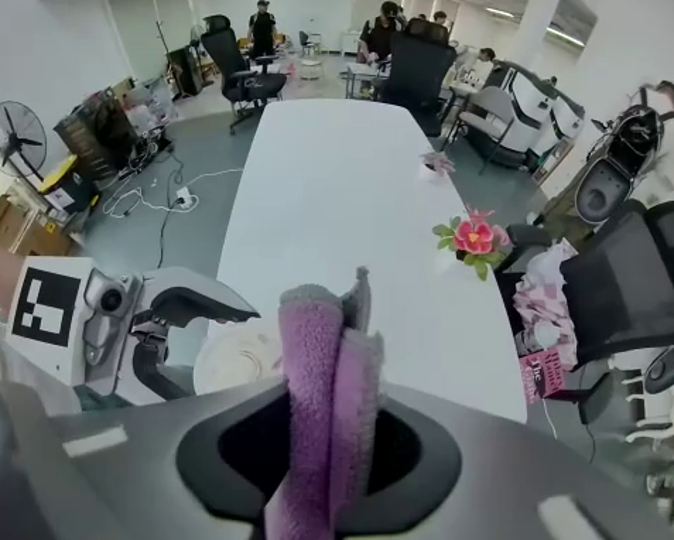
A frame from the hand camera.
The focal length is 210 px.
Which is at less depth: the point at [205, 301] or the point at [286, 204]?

the point at [205, 301]

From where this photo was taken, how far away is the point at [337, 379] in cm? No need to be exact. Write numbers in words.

eight centimetres

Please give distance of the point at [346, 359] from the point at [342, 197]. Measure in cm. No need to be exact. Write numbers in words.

forty-seven centimetres

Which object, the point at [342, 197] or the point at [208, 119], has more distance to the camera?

the point at [208, 119]

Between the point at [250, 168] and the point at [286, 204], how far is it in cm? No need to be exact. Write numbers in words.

eighteen centimetres

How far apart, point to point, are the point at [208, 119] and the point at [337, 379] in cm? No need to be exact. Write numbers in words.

three hundred twenty-two centimetres

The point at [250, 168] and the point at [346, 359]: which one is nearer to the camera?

the point at [346, 359]

